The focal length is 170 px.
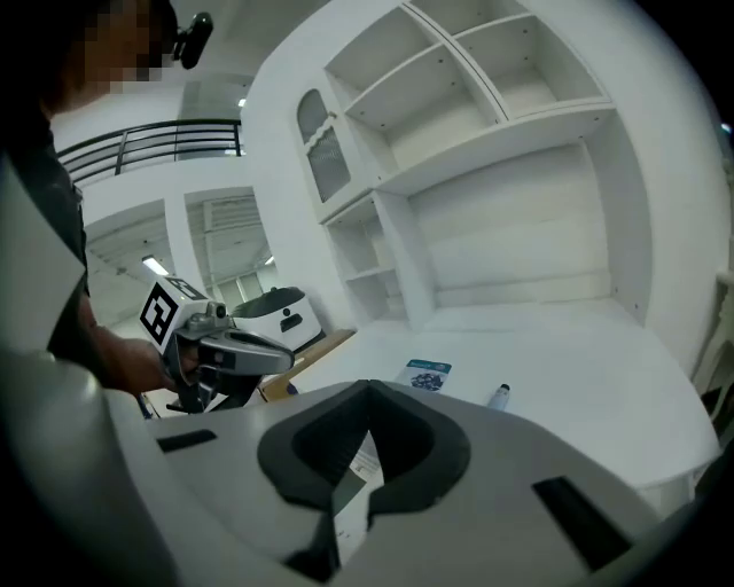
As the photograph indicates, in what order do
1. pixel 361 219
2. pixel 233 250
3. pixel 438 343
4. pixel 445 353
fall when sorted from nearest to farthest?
pixel 445 353
pixel 438 343
pixel 361 219
pixel 233 250

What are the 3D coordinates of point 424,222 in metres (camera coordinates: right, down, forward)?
(0.235, -0.298, 0.669)

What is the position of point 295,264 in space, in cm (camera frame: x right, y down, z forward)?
(-65.1, -27.6, 147.4)

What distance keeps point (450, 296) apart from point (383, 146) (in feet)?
2.224

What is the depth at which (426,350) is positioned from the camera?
484mm

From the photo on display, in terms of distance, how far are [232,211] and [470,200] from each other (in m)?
3.015

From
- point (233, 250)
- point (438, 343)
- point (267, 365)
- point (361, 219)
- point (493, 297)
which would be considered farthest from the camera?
point (233, 250)

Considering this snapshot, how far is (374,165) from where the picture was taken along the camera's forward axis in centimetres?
50.5

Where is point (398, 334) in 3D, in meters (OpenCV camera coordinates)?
(0.113, 0.146, 0.633)

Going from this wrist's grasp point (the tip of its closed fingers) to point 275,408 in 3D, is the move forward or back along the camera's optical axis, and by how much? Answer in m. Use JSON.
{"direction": "back", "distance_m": 0.044}

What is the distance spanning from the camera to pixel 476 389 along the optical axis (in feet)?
0.947

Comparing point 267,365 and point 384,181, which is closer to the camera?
point 267,365

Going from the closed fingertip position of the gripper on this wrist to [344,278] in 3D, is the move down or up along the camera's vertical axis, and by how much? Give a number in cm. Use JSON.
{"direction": "up", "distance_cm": 12.5}

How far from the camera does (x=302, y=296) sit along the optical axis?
48.49 inches

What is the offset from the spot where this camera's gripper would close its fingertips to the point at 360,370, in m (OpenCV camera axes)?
(-0.015, 0.172, 0.382)

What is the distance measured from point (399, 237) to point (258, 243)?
4.769 meters

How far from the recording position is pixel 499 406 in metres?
0.220

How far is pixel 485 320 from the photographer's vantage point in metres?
0.509

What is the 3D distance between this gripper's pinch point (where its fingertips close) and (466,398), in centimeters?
30.0

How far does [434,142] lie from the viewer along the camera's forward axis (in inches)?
20.17

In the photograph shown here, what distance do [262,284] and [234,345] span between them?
717.5cm

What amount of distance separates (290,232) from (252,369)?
1446mm

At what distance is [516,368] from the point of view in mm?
287

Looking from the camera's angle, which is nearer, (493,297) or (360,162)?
(360,162)

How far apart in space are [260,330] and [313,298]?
1.846 ft

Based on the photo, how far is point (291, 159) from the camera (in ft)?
3.444
